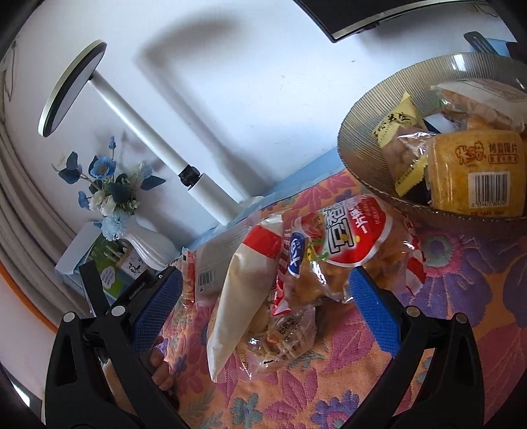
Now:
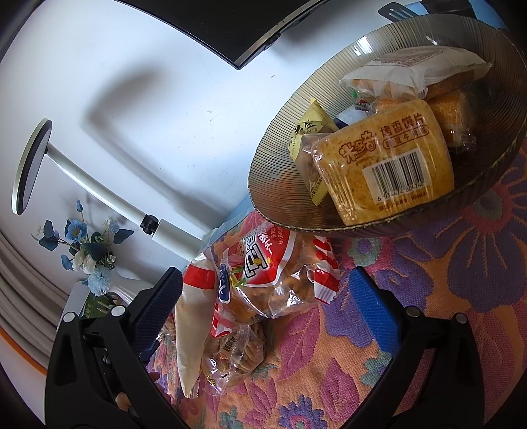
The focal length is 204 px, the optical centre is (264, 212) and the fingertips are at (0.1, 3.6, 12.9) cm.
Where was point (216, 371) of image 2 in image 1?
[253, 353]
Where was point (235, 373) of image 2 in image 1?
[279, 359]
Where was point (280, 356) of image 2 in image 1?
[330, 346]
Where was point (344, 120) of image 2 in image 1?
[433, 124]
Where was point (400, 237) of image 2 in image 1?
[470, 247]
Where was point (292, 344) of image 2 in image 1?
[348, 334]
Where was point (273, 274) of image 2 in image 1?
[361, 254]
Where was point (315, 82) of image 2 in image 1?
[402, 80]
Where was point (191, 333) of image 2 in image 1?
[239, 307]
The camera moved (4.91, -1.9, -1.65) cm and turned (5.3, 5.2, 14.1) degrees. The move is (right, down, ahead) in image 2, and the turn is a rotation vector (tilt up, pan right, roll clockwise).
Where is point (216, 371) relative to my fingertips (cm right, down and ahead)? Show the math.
In image 1: (253, 353)
Lens distortion: too large to triangulate
Depth ≈ 12.3 cm
Right of the camera ≈ -3.9 cm
Down from the camera ≈ 12.8 cm
From the fingertips = (right, down, depth) - fingertips = (-3.9, 12.8, 12.3) - (0.1, 3.6, 12.9) = (-4.0, 9.2, -0.6) cm
If I closed now, would that point be between the fingertips? no
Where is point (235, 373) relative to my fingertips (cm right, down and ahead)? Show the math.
In image 1: (279, 359)
Lens distortion: too large to triangulate
Depth ≈ 12.2 cm
Right of the camera ≈ -2.3 cm
Down from the camera ≈ 12.7 cm
From the fingertips = (right, down, depth) - fingertips = (-2.3, 12.7, 12.2) - (0.1, 3.6, 12.9) = (-2.4, 9.1, -0.7) cm
If I closed now, would that point be between the fingertips? no
